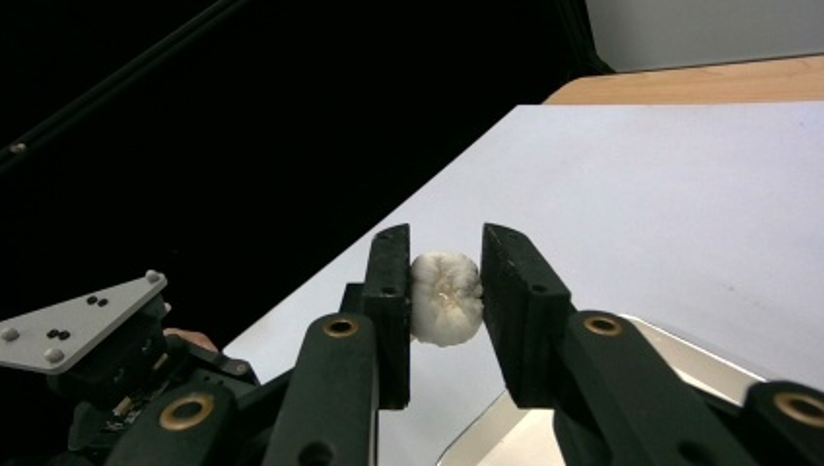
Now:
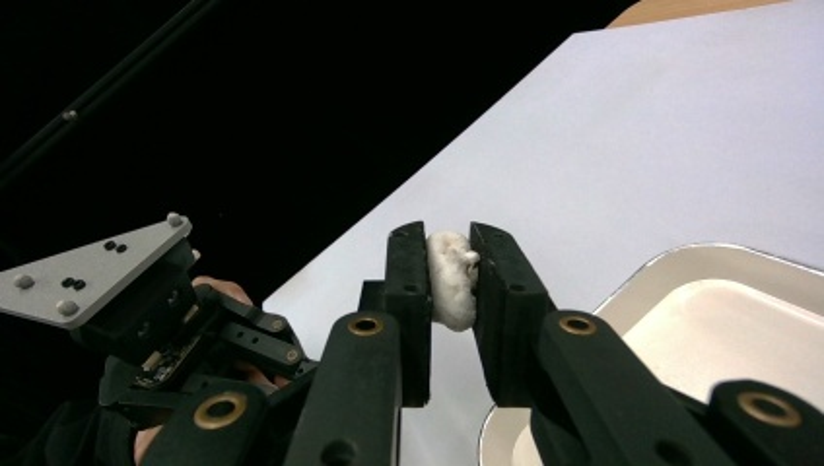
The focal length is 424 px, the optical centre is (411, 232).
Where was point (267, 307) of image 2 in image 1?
[229, 354]
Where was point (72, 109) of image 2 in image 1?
[22, 142]
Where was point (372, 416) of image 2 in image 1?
on the gripper
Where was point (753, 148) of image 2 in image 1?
[649, 229]
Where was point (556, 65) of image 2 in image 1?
[503, 133]
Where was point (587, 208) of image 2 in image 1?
hidden
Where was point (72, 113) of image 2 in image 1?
[21, 146]
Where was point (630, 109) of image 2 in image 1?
[561, 184]
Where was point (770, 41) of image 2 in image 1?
[665, 138]
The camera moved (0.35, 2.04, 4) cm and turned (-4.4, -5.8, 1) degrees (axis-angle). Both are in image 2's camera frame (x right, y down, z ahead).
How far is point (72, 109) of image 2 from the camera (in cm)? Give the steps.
Match in image 1: (22, 142)
Lens distortion: small
Corrected for the turn = (22, 142) rotated by (4.4, 5.8, -1) degrees = (87, 122)
Shift in x = 87 - 72 = 15 px
Pixels from centre = 87 - 411 = -324 px
Depth = (focal length × move right - pixels from centre × move ahead) / shift = (424 × 0.35 - (-324) × 4) / 15 = (148.4 - (-1296)) / 15 = 1444.4 / 15 = 96.3 cm
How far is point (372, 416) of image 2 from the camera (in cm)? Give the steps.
Match in image 1: it moves with the camera, so can't triangulate
Depth by eye ≈ 5.2 cm
